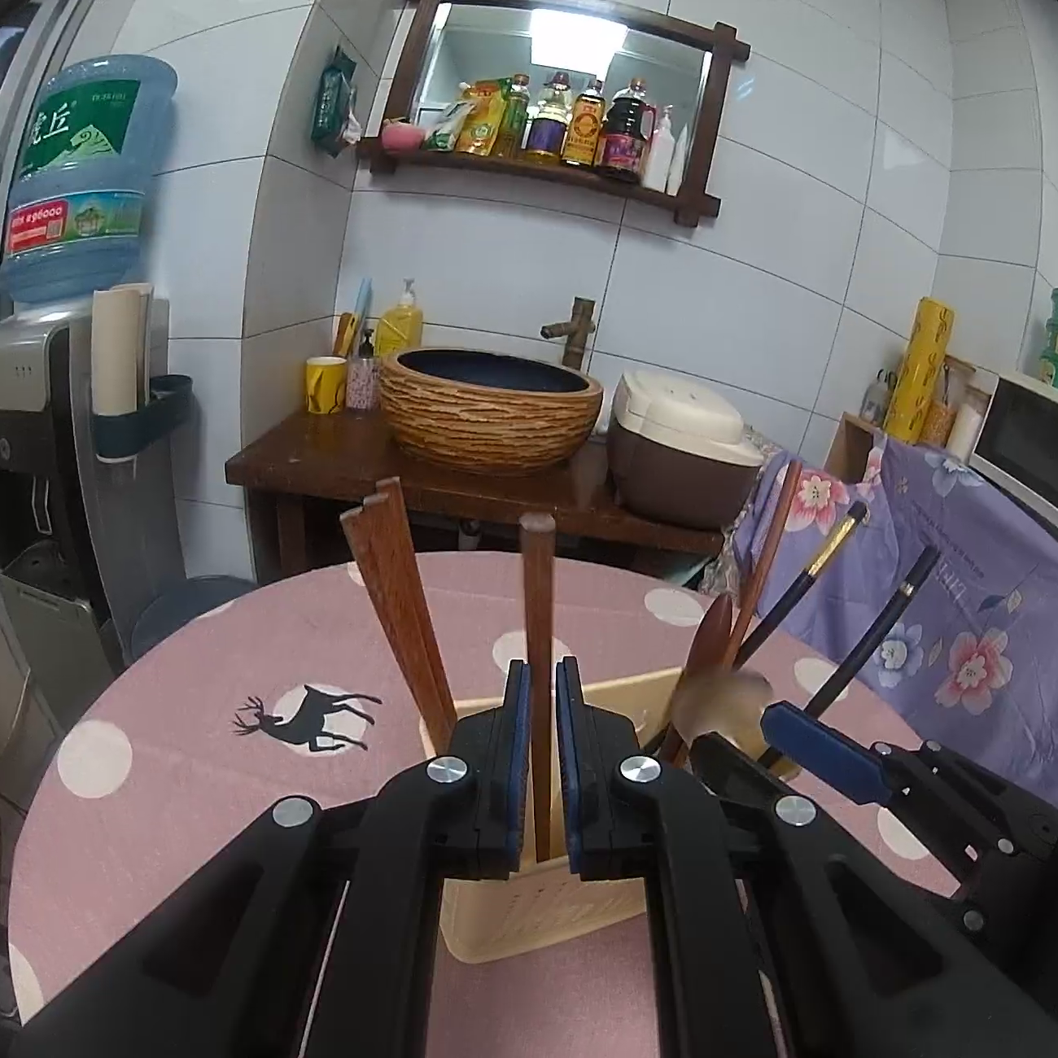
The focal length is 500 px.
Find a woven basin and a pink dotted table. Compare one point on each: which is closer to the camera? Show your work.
Woven basin: at (491, 408), depth ≈ 67.4 cm
Pink dotted table: at (161, 780), depth ≈ 23.3 cm
Depths: 23.3 < 67.4
Answer: pink dotted table
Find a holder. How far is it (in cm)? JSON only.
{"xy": [542, 911], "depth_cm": 16.3}
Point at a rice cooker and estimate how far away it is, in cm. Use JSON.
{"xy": [677, 464], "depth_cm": 66.4}
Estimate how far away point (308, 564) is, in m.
0.78
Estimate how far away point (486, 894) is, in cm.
13.2
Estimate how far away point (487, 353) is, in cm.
96.3
